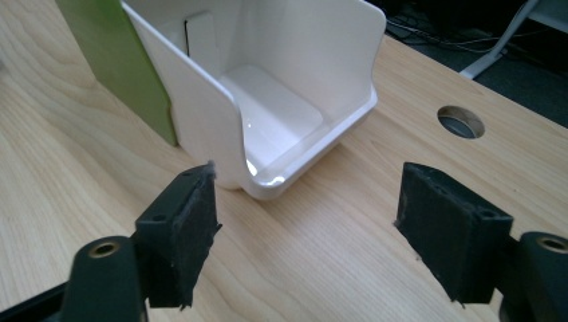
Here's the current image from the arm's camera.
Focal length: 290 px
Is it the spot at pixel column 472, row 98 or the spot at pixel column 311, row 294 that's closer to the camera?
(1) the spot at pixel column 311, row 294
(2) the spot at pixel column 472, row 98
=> (1)
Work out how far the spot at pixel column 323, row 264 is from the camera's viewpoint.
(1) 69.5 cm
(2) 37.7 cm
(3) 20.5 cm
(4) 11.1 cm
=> (3)
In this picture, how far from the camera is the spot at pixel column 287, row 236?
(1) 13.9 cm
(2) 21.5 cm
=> (2)
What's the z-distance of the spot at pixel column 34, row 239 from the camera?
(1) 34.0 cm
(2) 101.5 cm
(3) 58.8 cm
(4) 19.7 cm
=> (4)
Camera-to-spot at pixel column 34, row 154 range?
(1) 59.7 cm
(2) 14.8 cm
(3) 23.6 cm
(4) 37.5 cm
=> (3)
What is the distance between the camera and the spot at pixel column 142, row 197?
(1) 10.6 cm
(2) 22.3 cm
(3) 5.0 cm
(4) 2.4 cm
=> (2)
